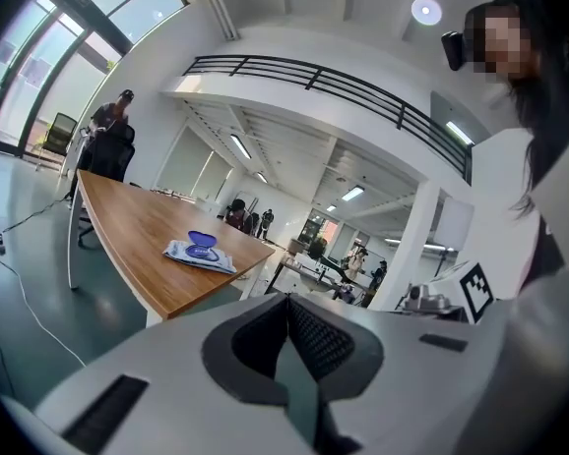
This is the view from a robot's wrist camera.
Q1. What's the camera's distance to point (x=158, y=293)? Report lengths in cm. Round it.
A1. 24

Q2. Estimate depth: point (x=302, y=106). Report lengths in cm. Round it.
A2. 165

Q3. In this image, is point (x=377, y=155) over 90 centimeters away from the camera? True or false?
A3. true

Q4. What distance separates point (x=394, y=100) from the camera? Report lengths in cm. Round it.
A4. 168

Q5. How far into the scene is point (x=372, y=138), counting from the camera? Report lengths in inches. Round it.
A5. 61

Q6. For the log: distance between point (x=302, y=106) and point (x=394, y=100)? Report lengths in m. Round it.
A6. 1.73

